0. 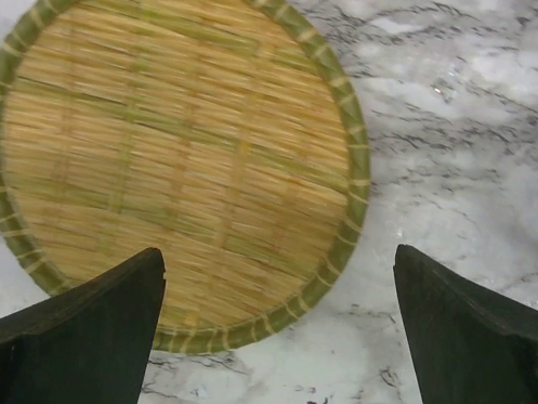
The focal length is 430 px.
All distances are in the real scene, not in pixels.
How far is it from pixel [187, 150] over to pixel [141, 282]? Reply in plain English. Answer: The direct distance between pixel [187, 150] and pixel [141, 282] works out to 8.7 cm.
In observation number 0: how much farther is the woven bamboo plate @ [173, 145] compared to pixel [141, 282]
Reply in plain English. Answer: Measured from the camera, the woven bamboo plate @ [173, 145] sits behind pixel [141, 282] by 7.2 cm.
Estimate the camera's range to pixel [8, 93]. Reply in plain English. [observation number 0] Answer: Looking through the camera, pixel [8, 93] is about 19.4 cm away.
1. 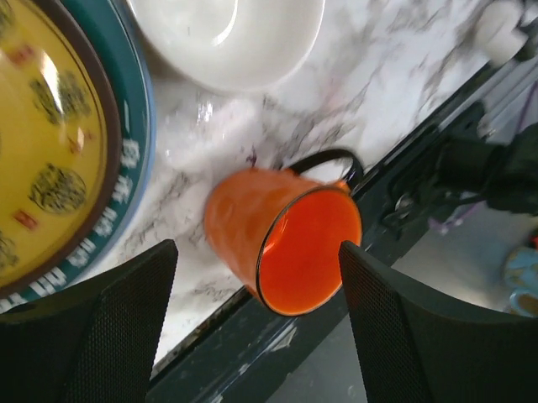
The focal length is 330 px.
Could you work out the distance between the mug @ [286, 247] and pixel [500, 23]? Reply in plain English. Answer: In the real scene, the mug @ [286, 247] and pixel [500, 23] are separated by 34.2 cm, point to point.
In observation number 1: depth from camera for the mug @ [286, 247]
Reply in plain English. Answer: As far as I can tell, the mug @ [286, 247] is 26.9 cm from the camera.
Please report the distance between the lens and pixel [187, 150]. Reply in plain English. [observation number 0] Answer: The distance from the camera to pixel [187, 150] is 20.2 cm.
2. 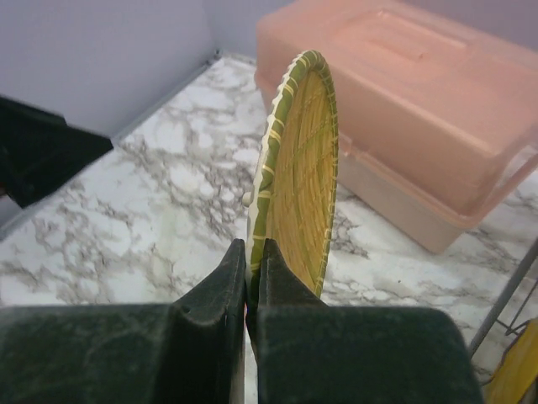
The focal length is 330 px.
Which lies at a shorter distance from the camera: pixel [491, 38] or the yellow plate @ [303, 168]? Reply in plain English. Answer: Measured from the camera, the closer of pixel [491, 38] and the yellow plate @ [303, 168] is the yellow plate @ [303, 168].
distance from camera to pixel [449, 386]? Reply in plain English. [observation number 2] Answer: Looking through the camera, pixel [449, 386] is about 2.9 cm away.
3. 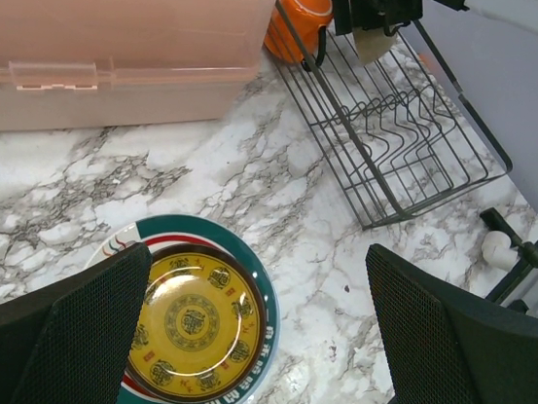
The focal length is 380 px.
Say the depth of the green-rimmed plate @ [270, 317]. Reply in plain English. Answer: The camera sees the green-rimmed plate @ [270, 317] at a depth of 40.3 cm.
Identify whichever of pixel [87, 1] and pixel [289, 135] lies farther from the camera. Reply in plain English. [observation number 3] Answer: Comparing pixel [289, 135] and pixel [87, 1], the more distant object is pixel [289, 135].
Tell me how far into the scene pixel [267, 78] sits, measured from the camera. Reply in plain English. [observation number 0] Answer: The z-distance from the camera to pixel [267, 78] is 18.2 cm.
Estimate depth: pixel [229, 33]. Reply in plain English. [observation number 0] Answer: Relative to the camera, pixel [229, 33] sits at a depth of 17.8 cm.
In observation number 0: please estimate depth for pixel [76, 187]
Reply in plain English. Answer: From the lens, pixel [76, 187] is about 21.0 cm away.
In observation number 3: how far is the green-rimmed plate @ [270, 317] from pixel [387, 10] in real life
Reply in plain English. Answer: Pixel [387, 10] and the green-rimmed plate @ [270, 317] sit about 35.8 cm from each other.
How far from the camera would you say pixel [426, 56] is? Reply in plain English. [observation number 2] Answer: The depth of pixel [426, 56] is 41.0 cm.
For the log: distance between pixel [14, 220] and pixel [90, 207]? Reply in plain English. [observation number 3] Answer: The 3D distance between pixel [14, 220] and pixel [90, 207] comes to 7.3 cm.
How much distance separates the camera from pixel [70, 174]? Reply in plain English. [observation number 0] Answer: The range from the camera to pixel [70, 174] is 20.9 cm.
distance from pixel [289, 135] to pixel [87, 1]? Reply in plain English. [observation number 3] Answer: The real-world distance between pixel [289, 135] and pixel [87, 1] is approximately 32.3 cm.
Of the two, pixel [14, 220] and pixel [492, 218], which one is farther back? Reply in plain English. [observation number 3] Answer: When pixel [14, 220] and pixel [492, 218] are compared by camera distance, the farther is pixel [492, 218].
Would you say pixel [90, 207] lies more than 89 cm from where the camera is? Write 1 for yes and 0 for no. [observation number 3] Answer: 0
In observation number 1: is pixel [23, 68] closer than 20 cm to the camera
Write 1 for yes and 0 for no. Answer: 1
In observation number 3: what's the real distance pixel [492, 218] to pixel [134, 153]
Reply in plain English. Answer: The vector from pixel [492, 218] to pixel [134, 153] has a length of 57.5 cm.
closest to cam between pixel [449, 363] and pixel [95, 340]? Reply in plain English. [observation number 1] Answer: Measured from the camera, the closer of pixel [449, 363] and pixel [95, 340] is pixel [449, 363].
